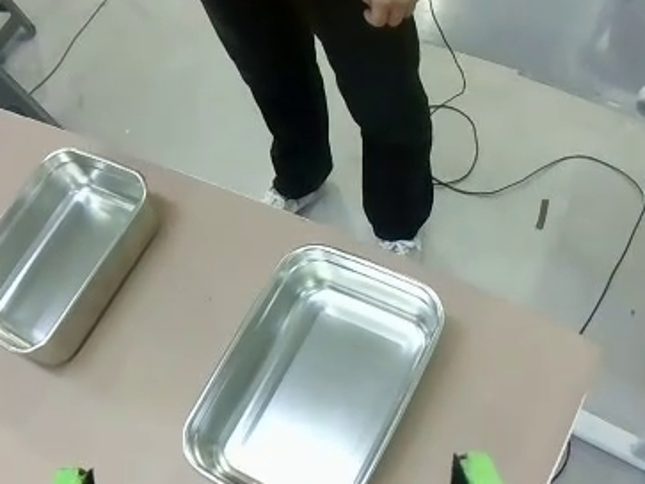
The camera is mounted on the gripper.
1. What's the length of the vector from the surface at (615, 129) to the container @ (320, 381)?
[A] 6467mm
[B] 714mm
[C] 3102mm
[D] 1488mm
[D] 1488mm
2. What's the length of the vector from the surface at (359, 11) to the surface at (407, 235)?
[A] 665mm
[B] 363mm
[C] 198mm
[A] 665mm
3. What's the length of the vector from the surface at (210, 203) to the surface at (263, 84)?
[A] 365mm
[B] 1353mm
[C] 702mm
[C] 702mm
